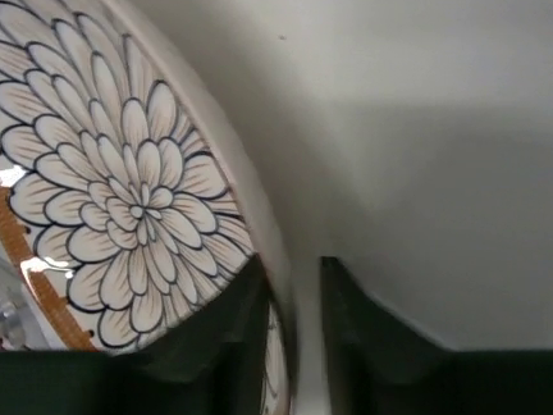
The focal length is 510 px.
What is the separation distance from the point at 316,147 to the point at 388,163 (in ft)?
0.076

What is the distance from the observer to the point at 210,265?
0.624 feet

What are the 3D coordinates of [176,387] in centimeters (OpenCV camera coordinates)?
(-0.9, 1.5, 4.4)

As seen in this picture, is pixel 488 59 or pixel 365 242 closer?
pixel 488 59

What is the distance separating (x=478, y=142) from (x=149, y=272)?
0.537ft

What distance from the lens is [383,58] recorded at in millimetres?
114

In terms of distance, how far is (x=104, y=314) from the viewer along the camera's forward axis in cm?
25.0

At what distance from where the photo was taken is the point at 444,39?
4.00 inches

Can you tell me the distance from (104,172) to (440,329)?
0.503 ft

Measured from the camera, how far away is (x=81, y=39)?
18.2 cm

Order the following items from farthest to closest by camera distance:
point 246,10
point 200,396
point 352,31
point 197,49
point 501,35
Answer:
point 197,49
point 246,10
point 352,31
point 501,35
point 200,396

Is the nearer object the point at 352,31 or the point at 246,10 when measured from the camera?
the point at 352,31

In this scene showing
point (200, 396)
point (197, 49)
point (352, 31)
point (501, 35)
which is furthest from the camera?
point (197, 49)

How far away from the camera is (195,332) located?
3.51 inches

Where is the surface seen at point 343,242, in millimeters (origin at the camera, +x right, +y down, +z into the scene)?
(20, 10, 148)

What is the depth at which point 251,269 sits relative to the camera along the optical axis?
0.419 ft

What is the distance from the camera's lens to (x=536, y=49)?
0.090 metres

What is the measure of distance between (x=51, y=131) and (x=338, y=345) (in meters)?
0.187

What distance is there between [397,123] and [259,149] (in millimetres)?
52

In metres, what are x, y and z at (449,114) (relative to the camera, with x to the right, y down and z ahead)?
(0.038, -0.020, 0.108)

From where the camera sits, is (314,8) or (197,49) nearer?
(314,8)

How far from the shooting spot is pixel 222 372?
0.068 meters

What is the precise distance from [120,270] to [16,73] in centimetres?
9.7
